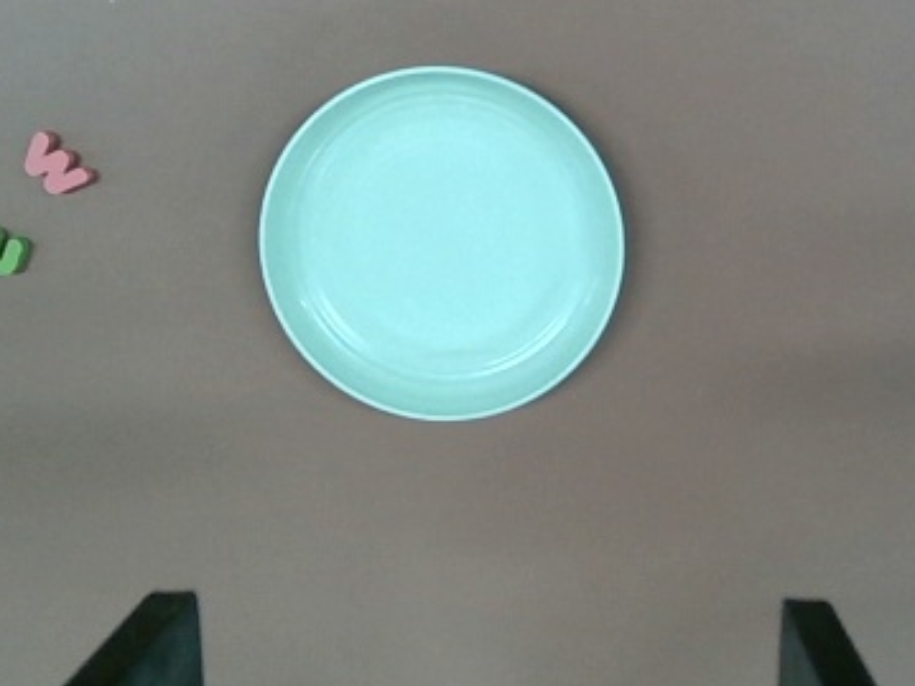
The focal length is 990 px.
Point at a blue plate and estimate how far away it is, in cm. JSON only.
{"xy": [442, 233], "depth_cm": 55.6}
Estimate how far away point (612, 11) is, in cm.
53.3
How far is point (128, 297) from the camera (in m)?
0.569
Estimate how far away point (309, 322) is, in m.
0.559
